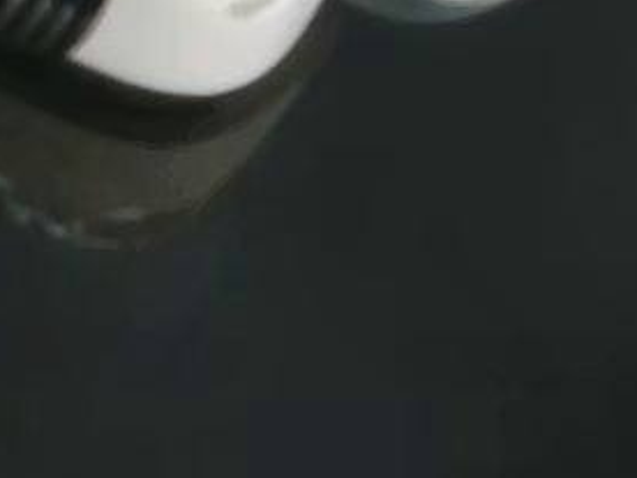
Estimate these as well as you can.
Which sits closer to the camera, the surface at (215, 329) or the surface at (619, 222), in this frame?
a: the surface at (619, 222)
b: the surface at (215, 329)
Answer: b
how far past the surface at (130, 396) is the surface at (361, 61), depth-wise
a: 59 mm
b: 130 mm
c: 285 mm
d: 27 mm
Answer: b
Can you tell if the surface at (222, 222) is closer to the camera than the surface at (594, 400)?
a: No
b: Yes
Answer: b
Say the depth of the surface at (291, 446).
a: 2327 mm
b: 1117 mm
c: 537 mm
d: 4847 mm
Answer: c
How long would a straight line from the surface at (291, 446) to the surface at (619, 222) be?
a: 769 mm
b: 1566 mm
c: 377 mm
Answer: c
